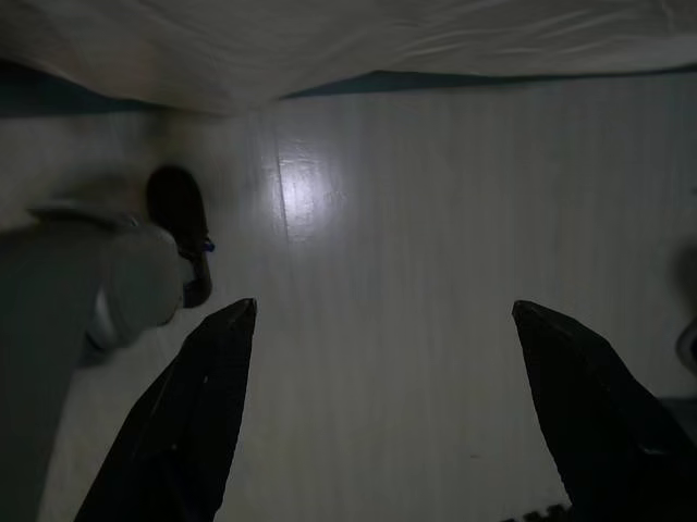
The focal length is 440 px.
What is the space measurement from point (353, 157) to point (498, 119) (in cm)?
21.9

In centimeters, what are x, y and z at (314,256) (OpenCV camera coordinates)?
(-5.1, 0.1, 65.4)

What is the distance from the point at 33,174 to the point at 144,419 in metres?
0.589

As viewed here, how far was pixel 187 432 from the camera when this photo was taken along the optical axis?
0.230ft

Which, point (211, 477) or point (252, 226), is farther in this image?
point (252, 226)

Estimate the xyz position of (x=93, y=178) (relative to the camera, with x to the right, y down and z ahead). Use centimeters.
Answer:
(-31.7, -9.5, 54.5)

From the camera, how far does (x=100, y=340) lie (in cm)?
25.5

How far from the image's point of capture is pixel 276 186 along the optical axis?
61.5 centimetres

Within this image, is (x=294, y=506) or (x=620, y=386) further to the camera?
(x=294, y=506)

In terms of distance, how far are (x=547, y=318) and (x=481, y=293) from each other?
64.5cm

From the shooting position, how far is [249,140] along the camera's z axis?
1.923 feet

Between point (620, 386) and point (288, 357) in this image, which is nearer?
point (620, 386)

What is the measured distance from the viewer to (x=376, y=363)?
0.716 metres

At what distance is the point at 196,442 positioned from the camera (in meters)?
0.073

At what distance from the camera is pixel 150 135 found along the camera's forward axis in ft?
1.805

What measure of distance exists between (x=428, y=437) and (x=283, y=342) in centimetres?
30.8

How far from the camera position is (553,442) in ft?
0.303

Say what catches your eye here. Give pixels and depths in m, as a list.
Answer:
- floor [414,218]: 0.667 m
